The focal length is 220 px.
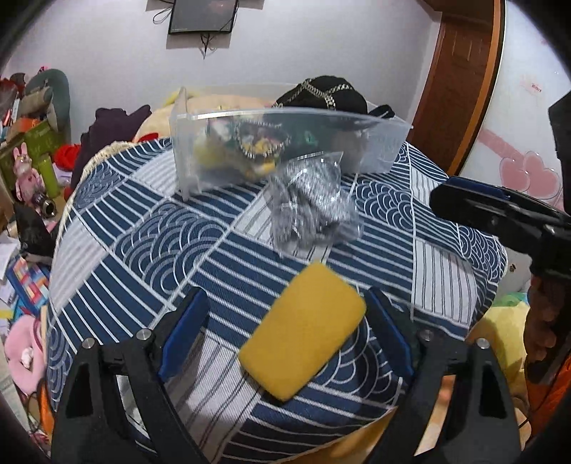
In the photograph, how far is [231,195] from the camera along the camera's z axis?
0.19 metres

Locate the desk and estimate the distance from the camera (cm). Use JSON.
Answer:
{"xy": [150, 228], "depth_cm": 15.1}

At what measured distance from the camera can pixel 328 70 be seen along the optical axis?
4.371ft

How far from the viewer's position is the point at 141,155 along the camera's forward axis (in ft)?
0.73

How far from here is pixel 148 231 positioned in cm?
14.9

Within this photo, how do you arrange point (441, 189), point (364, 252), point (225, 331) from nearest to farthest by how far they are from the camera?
point (441, 189) < point (225, 331) < point (364, 252)

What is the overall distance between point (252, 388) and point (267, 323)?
4.0cm

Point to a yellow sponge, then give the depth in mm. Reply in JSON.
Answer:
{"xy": [303, 330], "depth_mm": 87}

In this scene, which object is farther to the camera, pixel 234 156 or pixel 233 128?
pixel 234 156

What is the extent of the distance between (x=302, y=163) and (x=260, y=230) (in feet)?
0.20

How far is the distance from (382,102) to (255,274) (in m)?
2.18

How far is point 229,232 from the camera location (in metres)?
0.16

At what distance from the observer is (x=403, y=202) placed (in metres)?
0.22

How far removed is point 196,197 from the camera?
7.11 inches

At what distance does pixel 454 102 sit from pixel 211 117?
2292mm

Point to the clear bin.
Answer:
[286,143]

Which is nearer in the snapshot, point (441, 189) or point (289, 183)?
point (441, 189)

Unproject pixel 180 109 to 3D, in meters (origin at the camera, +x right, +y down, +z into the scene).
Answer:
(-0.087, -0.100, 0.145)

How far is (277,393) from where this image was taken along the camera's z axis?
0.07 m

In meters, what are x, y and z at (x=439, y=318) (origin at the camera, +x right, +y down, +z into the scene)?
(0.114, 0.065, 0.123)
